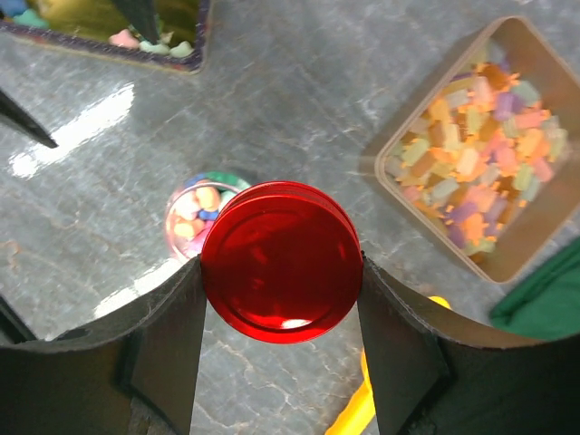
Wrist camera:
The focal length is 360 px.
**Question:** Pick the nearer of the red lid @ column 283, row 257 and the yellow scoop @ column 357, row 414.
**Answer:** The red lid.

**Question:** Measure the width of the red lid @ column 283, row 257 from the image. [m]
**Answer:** Something like 0.060 m.

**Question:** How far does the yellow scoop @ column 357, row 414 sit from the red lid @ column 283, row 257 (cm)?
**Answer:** Roughly 32.0 cm in a straight line.

